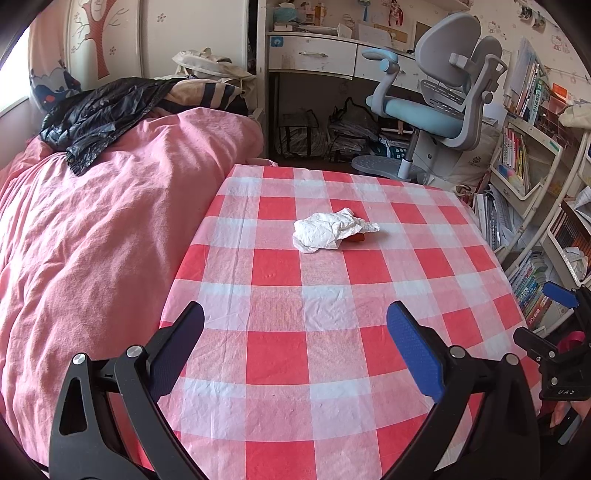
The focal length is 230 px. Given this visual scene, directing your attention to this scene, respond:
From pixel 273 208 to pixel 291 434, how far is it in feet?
0.98

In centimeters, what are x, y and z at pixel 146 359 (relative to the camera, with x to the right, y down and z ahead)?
(-5.4, 4.4, 6.3)

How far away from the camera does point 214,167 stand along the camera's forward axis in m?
0.40

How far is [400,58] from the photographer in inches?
30.34

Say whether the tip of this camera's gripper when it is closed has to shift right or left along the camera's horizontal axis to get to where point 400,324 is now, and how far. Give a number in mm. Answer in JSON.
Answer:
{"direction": "right", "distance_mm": 52}

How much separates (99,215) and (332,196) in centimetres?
37.6

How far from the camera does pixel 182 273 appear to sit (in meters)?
0.25

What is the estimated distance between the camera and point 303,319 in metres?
0.23

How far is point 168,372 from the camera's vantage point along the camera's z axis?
0.07 meters

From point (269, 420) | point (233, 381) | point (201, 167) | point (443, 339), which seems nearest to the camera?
point (269, 420)

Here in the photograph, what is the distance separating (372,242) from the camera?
311 mm

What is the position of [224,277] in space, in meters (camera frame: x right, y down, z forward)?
(-0.080, 0.043, 0.253)

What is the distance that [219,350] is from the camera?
19.1cm

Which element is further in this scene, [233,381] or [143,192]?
[143,192]

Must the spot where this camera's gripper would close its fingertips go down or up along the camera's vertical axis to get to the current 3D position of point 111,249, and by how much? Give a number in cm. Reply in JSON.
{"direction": "up", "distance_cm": 2.4}

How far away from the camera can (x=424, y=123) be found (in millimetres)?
583

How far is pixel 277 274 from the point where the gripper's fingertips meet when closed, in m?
0.14

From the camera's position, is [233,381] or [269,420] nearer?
[269,420]

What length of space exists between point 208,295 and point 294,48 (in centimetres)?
110.5

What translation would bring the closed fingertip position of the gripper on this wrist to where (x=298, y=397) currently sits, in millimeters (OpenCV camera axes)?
(4, 104, 36)

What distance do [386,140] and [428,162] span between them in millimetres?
409

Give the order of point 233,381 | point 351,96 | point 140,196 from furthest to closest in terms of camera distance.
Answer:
point 351,96, point 140,196, point 233,381

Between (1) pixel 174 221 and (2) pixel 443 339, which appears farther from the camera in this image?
(1) pixel 174 221

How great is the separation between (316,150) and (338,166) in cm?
17.5

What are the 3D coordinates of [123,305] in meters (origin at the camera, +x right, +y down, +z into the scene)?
(-0.180, 0.068, 0.184)

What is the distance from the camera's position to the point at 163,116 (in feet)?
1.48

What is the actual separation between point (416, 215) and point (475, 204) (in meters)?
0.72
